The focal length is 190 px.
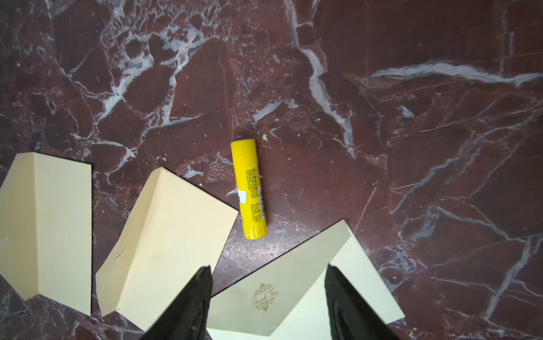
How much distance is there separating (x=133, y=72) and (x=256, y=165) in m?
0.192

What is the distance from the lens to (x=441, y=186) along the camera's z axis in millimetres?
179

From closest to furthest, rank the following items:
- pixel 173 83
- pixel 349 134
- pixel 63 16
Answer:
1. pixel 349 134
2. pixel 173 83
3. pixel 63 16

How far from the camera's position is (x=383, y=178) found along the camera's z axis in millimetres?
189

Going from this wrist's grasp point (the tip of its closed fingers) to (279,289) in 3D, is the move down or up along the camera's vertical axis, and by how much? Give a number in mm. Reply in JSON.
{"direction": "down", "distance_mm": 83}

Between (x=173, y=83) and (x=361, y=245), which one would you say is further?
(x=173, y=83)

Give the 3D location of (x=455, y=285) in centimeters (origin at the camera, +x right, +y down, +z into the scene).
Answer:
(18.3, 10.7, 18.5)

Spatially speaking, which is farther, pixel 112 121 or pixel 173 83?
pixel 112 121

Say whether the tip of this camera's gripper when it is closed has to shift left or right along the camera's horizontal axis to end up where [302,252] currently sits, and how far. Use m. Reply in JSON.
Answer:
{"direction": "right", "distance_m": 0.039}

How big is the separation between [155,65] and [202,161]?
0.121 metres

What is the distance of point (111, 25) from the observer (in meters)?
0.236

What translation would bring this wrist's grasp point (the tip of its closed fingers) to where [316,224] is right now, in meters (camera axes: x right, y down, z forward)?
(0.053, 0.007, 0.113)

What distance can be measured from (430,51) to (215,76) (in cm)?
20.9

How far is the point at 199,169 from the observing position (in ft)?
0.758

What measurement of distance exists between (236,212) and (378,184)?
155 millimetres

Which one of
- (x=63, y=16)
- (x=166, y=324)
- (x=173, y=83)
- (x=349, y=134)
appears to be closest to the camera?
(x=166, y=324)

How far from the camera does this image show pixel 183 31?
0.217 metres

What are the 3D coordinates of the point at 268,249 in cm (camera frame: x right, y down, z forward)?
(0.2, 9.0, 22.2)

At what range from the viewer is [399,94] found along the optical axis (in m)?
0.179

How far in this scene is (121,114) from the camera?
0.808ft

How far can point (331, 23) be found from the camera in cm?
18.5

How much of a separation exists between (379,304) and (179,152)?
0.901 feet

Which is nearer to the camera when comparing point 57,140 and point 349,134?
point 349,134

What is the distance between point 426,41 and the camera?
170 millimetres

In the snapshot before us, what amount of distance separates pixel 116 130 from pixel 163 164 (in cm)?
8.0

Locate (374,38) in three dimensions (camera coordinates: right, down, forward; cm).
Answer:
(10.0, -11.2, 17.8)

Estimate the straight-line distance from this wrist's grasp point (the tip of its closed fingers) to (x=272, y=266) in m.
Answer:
0.140
